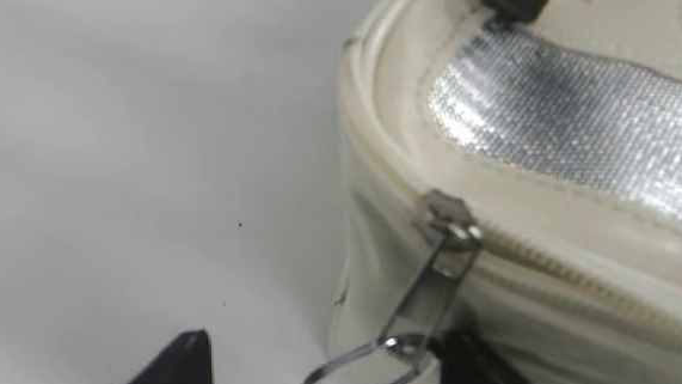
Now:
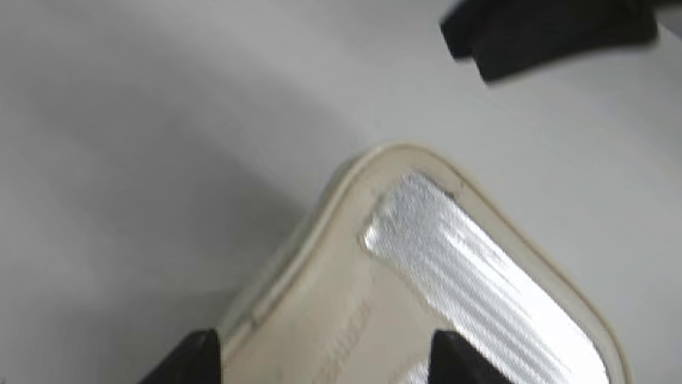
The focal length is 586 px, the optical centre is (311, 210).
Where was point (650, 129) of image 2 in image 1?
out of view
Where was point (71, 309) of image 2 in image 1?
[272, 165]
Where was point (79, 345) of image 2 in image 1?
[290, 197]
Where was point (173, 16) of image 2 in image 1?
out of view
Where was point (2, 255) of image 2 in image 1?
[193, 128]
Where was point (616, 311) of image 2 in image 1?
out of view
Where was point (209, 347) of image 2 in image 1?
on the gripper
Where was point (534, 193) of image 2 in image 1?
out of view
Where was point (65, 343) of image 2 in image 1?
[276, 198]
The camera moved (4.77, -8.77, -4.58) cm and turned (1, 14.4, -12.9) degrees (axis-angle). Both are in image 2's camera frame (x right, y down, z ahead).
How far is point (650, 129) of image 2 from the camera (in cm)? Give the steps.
Match in image 1: out of view, so can't triangulate
Depth ≈ 60.6 cm
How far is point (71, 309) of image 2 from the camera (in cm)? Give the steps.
Match in image 1: (272, 165)
Lens distortion: small
Without the rotation = (272, 165) rotated by (-1, -14.4, 12.9) degrees = (130, 148)
Parallax in y = 148 − 309 = -161 px
Pixels from centre = 148 − 210 = -62 px
Depth = (focal length × move down − pixels from centre × move ahead) ÷ parallax = (586 × (-8.77) − (-62) × (-4.58)) ÷ (-161) = (-5139.22 − 283.96) ÷ (-161) = -5423.18 ÷ (-161) = 33.7 cm
